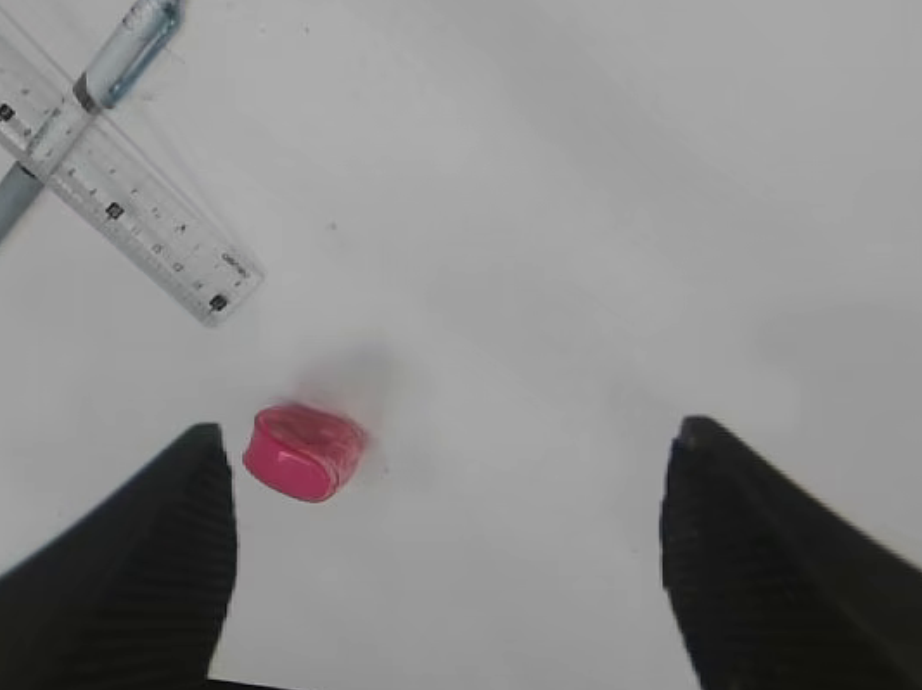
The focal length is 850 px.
If the pen located at 154,18 were pushed straight toward the pink sharpener located at 303,450, which way would it move from the camera's view, left or right? Format: JSON
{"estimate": "right"}

If the photo is cropped starting at the lower edge, would the pen located at 154,18 be removed before the pink sharpener located at 303,450? Format: JSON
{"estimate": "no"}

To slide the pink sharpener located at 303,450 toward the centre of the photo, which side of it should you push on, left or right? Format: JSON
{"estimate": "left"}

